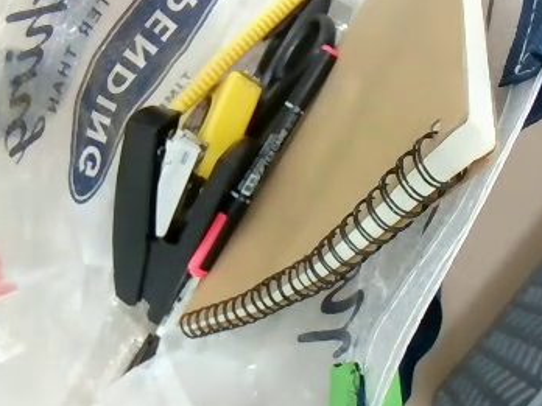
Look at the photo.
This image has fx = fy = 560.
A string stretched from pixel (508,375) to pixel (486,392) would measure 19 mm.
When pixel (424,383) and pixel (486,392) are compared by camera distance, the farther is pixel (424,383).
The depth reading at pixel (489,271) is 342 mm.
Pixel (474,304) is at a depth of 342 mm.
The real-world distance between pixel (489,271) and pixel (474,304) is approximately 24 mm.
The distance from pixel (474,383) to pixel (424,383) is 48 mm.
